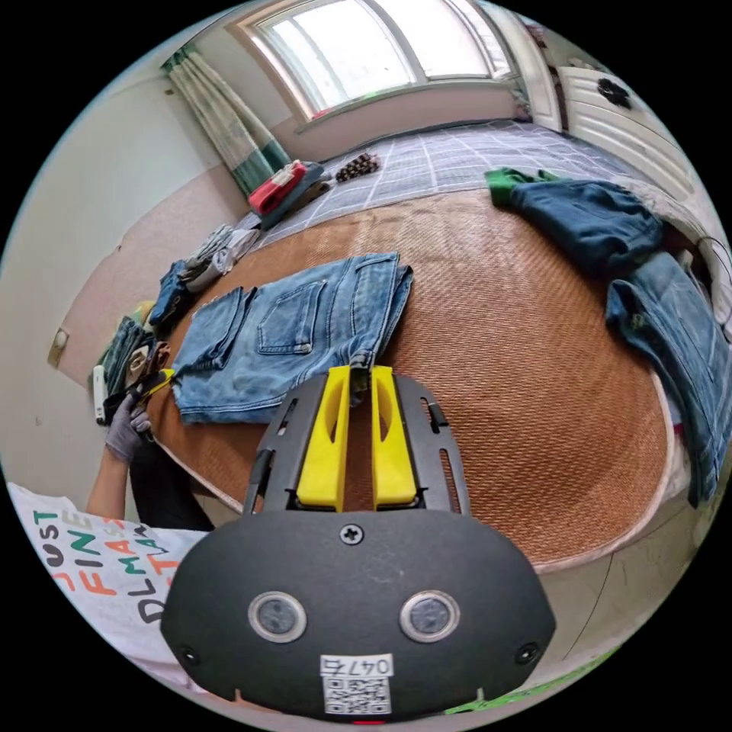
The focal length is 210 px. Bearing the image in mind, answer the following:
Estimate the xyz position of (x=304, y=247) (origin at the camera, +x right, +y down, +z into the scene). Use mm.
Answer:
(-212, -414, 625)

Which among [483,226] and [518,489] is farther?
[483,226]

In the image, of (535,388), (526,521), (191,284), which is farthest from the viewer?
(191,284)

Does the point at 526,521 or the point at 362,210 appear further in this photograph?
the point at 362,210

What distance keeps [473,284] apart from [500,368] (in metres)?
0.168

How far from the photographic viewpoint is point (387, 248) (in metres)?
0.468

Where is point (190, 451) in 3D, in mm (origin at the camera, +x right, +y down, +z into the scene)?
(-449, 195, 411)

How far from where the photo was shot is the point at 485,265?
34.2cm

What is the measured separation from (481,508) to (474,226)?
549 mm

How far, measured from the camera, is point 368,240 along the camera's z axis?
51.3 cm

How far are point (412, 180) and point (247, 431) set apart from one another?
1.007 m

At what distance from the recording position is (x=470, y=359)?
283 millimetres

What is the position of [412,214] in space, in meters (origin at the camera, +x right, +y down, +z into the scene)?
(0.123, -0.448, 0.508)

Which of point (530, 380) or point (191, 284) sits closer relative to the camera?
point (530, 380)

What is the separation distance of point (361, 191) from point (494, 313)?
853mm

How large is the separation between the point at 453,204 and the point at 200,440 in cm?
89.9

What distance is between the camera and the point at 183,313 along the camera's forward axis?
883 mm

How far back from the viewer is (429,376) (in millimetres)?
294

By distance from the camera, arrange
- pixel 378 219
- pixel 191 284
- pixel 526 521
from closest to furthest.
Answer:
1. pixel 526 521
2. pixel 378 219
3. pixel 191 284

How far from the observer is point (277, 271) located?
0.611 m

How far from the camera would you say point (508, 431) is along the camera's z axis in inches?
8.77

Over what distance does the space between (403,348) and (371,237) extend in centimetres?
37.9

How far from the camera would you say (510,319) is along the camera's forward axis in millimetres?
282
